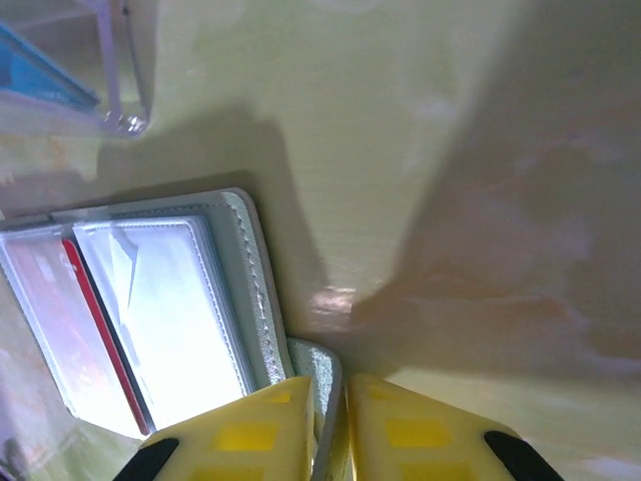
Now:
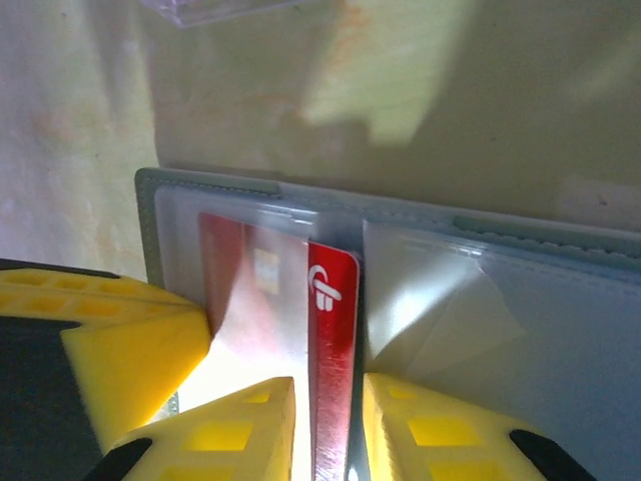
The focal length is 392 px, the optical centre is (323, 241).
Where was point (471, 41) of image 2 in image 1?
[99, 168]
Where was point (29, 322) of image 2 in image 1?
out of view
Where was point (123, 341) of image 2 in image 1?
out of view
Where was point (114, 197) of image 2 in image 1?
out of view
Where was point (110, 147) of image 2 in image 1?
out of view
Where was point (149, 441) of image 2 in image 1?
on the gripper
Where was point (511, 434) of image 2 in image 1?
on the gripper
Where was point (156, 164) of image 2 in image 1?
out of view
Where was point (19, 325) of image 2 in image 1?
out of view
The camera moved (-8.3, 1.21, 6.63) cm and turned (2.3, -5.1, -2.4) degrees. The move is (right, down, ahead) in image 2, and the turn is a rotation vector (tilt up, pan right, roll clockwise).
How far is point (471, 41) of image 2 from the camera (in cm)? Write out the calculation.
Same point in image 1: (99, 168)
Lens distortion: small
Corrected for the turn = (99, 168) rotated by (-2.3, 5.1, 2.4) degrees = (147, 179)
Disparity in x = 147 - 471 = -324 px
Pixels from centre = 147 - 323 = -176 px
Depth = (focal length * move right - pixels from centre * move ahead) / disparity = (392 * (-8.3) - (-176) * 6.63) / (-324) = (-3253.6 - (-1166.88)) / (-324) = -2086.72 / (-324) = 6.4 cm
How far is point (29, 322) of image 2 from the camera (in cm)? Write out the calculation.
Same point in image 1: out of view, so can't triangulate
Depth by eye: about 8.7 cm
